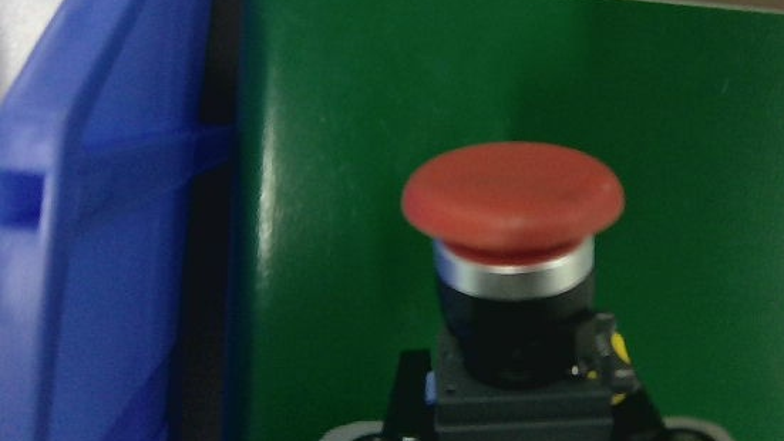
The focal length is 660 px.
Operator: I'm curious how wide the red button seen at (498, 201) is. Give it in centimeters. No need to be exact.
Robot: 5 centimeters or so.
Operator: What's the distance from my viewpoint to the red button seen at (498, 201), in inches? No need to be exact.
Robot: Maybe 5 inches.
